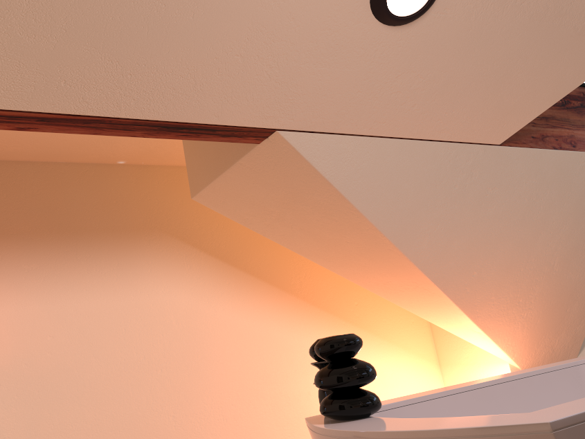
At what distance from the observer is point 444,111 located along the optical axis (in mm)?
2312

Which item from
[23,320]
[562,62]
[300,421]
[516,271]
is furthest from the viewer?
[300,421]

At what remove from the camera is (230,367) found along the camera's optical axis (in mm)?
3128

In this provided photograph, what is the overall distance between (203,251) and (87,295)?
64cm

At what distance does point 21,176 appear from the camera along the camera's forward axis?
9.55 ft

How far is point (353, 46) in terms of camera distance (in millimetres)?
1931

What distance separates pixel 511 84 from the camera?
2.36 m

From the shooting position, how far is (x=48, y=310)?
9.12 ft

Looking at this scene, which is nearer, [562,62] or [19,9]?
[19,9]

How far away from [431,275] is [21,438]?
1.89 metres

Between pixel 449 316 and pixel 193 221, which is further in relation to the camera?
pixel 193 221

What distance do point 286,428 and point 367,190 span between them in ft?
4.97

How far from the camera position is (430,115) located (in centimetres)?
230

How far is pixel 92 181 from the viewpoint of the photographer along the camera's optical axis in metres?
3.07

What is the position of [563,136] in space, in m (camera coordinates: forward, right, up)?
(2.87, 1.27, 0.39)

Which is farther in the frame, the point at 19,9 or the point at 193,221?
the point at 193,221

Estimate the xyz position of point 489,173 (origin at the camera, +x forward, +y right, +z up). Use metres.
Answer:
(2.63, 0.85, 0.20)

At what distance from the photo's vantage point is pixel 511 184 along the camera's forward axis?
107 inches

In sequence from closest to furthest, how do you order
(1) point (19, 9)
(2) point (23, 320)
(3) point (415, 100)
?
(1) point (19, 9) → (3) point (415, 100) → (2) point (23, 320)

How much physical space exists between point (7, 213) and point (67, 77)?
56.3 inches

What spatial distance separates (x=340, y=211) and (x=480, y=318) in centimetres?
109

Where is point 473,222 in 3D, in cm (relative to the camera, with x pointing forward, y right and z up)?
(270, 80, -1)

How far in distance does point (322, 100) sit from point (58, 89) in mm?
821
